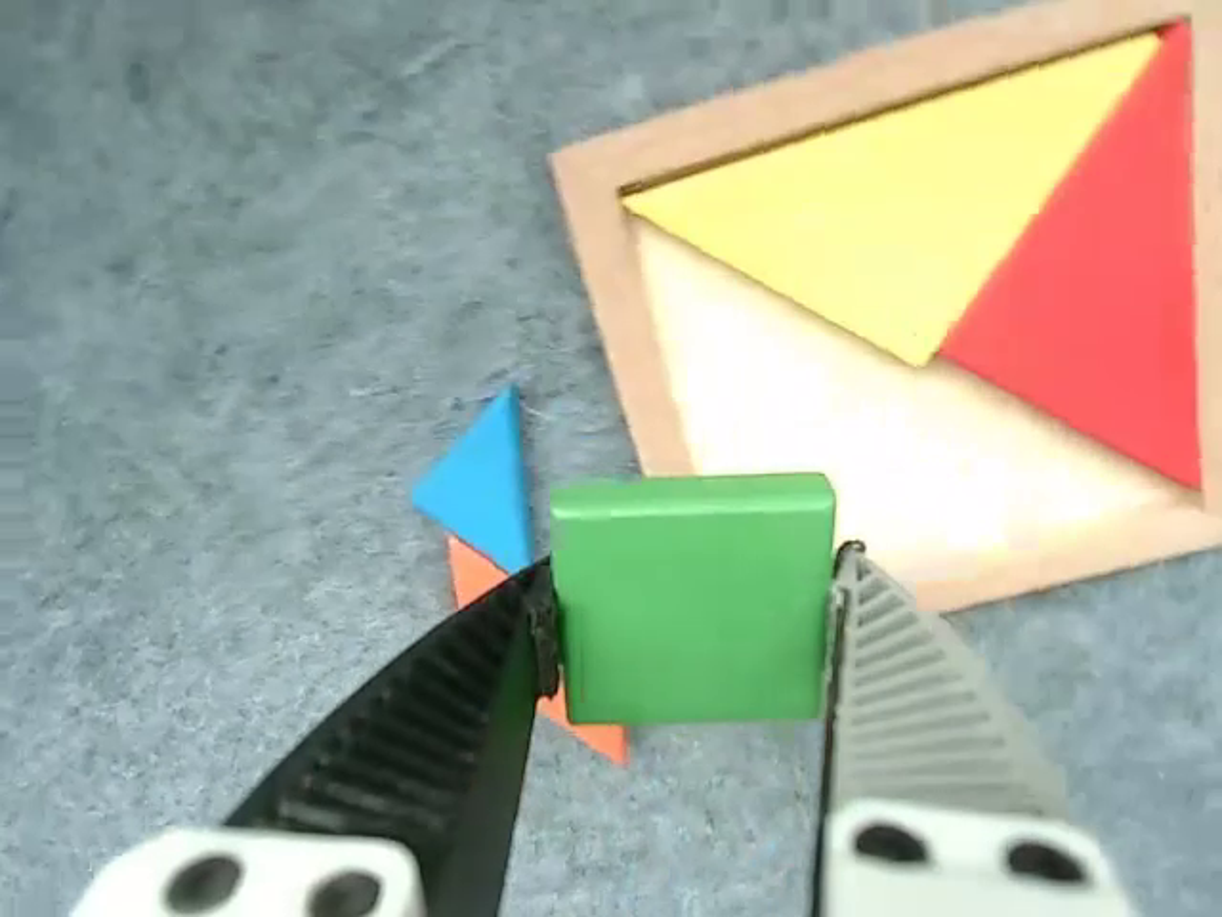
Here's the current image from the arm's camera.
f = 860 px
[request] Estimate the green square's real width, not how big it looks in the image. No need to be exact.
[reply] 4cm
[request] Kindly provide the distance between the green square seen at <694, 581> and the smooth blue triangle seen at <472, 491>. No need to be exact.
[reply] 8cm
